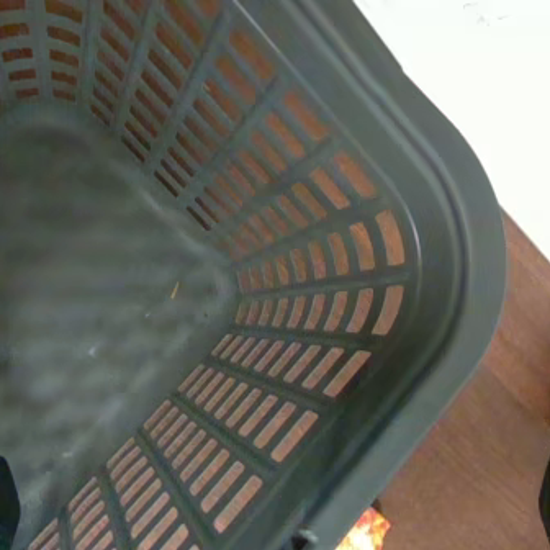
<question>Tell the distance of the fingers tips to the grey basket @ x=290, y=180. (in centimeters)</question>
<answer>21.7</answer>
